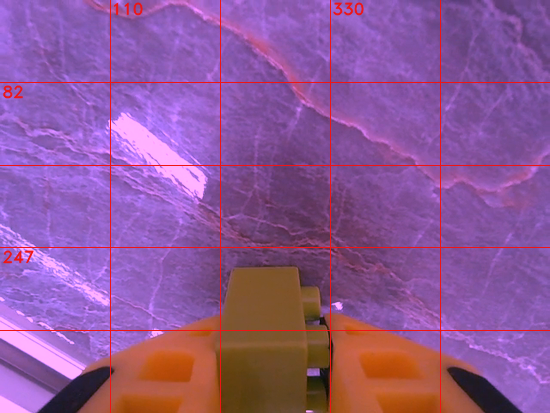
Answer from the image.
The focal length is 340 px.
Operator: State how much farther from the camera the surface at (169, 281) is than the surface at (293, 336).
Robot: Something like 3.0 cm.
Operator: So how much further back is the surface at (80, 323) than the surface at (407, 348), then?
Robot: The surface at (80, 323) is farther by 3.7 cm.
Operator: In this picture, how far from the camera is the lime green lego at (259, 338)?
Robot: Around 7.1 cm.
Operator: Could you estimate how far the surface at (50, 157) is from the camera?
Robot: Estimated at 8.9 cm.
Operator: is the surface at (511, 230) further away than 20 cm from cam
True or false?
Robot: False
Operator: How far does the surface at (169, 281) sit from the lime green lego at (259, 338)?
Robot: My estimate is 4.2 cm.
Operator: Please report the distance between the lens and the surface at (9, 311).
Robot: The camera is 10.7 cm from the surface at (9, 311).
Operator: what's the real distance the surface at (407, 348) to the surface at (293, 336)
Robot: 2.4 cm or so.
